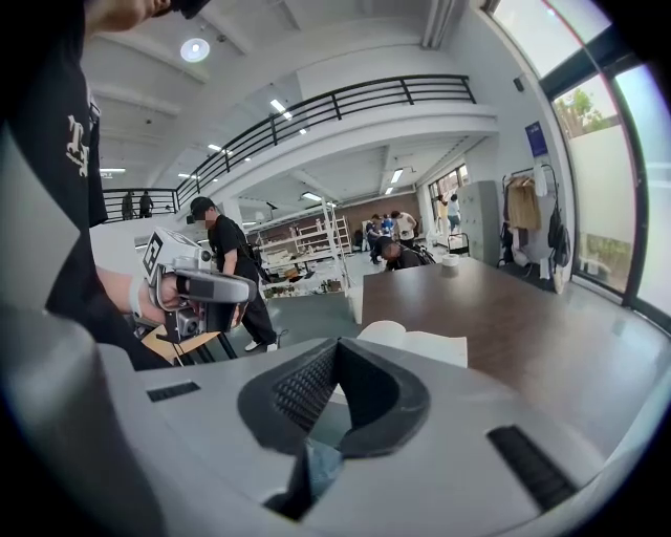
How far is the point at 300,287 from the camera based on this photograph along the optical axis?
371.5cm

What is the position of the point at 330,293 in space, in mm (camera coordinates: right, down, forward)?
(-151, 565, 3062)

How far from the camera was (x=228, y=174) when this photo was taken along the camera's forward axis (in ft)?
8.812

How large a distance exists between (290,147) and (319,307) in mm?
2769

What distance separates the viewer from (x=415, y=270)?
3.286ft

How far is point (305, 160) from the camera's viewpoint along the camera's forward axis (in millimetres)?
2383

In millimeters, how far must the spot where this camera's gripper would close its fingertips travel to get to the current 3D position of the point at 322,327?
2008

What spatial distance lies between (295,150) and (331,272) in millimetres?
2414

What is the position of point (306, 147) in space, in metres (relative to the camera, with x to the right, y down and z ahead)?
(-0.540, -1.985, 2.311)

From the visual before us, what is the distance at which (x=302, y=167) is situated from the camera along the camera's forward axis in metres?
2.556

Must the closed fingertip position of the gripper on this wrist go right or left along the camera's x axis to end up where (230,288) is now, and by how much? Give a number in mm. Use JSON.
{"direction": "left", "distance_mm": 113}

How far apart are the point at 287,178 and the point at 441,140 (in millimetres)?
3773

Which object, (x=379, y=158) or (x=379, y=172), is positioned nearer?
(x=379, y=158)

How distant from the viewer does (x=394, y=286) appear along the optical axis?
0.840 meters

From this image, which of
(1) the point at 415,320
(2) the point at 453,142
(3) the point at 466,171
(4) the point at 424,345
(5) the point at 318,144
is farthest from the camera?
(3) the point at 466,171

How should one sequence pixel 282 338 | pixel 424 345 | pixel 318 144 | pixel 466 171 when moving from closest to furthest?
pixel 424 345 → pixel 282 338 → pixel 318 144 → pixel 466 171

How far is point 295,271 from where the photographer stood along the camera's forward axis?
351.1 cm

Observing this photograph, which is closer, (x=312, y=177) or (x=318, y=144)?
(x=318, y=144)

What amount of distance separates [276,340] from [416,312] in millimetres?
1772

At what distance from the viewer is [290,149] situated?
2.313 m

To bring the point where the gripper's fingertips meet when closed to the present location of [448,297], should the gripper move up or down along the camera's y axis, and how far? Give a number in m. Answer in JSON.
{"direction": "down", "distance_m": 0.089}

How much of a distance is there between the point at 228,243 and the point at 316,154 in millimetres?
2036

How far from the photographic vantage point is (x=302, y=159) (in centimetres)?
238.7

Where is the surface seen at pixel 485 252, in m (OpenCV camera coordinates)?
(2.912, -0.237, 2.463)

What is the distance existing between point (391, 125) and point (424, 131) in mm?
520

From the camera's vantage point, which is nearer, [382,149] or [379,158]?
[382,149]

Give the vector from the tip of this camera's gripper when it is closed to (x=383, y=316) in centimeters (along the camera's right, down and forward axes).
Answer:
(18.4, 15.4, 49.4)
